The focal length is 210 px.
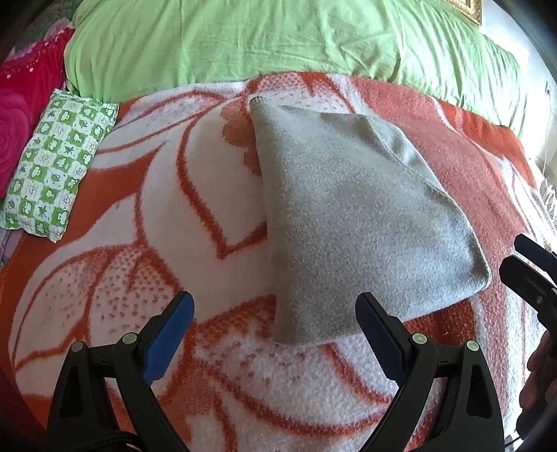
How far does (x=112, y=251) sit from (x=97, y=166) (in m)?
0.236

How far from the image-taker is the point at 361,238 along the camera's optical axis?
0.165m

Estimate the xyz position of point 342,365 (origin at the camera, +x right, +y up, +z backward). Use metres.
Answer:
(0.061, -0.119, -0.160)

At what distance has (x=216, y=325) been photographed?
18.7cm

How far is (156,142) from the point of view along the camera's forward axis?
32.4 centimetres

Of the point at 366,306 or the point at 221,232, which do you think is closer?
the point at 366,306

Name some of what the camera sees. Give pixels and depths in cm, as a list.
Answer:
- orange-and-white floral blanket (122, 223): 25.8 cm

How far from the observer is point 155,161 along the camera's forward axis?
1.000 feet

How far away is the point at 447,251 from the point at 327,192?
139 mm

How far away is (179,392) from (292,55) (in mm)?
540

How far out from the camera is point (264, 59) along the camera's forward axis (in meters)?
0.326

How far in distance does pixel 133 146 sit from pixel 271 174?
0.317m

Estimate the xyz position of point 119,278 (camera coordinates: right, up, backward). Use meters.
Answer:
(-0.191, -0.056, -0.213)

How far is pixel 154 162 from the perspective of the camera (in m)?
0.304

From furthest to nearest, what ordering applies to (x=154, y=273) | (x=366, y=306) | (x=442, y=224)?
(x=154, y=273) > (x=442, y=224) > (x=366, y=306)

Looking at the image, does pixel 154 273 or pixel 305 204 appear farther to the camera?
pixel 154 273

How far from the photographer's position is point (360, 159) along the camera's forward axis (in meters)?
0.218

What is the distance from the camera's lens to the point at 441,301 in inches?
5.90
